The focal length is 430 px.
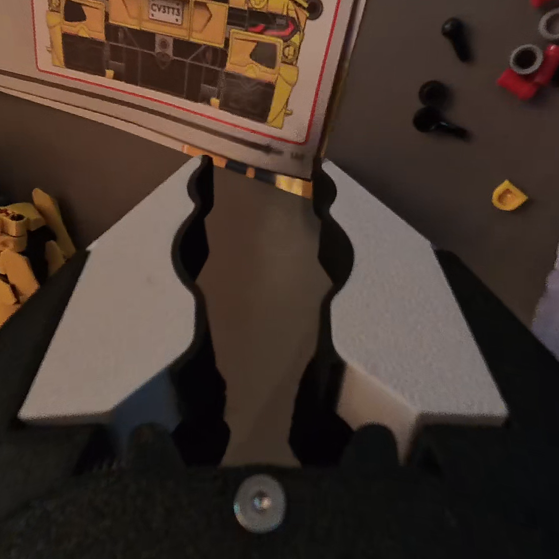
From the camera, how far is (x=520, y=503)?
59 mm

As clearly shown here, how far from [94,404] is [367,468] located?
0.040m

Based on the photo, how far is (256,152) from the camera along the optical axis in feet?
0.511

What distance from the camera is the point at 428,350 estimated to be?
76 mm

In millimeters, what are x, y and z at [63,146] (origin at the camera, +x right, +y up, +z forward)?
(-102, 64, 191)

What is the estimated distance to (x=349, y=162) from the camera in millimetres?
146

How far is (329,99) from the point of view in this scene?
137mm

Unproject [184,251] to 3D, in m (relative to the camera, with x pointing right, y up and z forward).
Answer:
(-0.022, 0.008, 0.097)

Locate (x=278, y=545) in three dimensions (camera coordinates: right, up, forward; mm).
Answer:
(0, -27, 52)

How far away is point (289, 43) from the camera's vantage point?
132 mm

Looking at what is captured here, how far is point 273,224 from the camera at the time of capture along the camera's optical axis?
16.9cm

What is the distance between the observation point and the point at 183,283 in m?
0.086

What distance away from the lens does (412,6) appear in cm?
11.5
